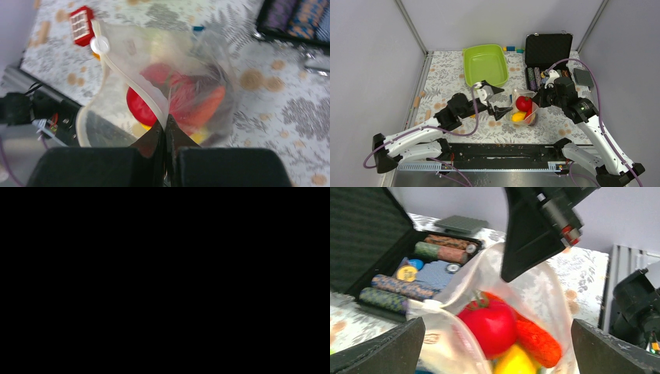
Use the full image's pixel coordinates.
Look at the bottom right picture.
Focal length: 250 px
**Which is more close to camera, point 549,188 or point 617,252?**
point 549,188

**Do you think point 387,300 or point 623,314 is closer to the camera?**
point 623,314

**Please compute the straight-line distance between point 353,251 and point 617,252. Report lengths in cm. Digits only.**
68.2

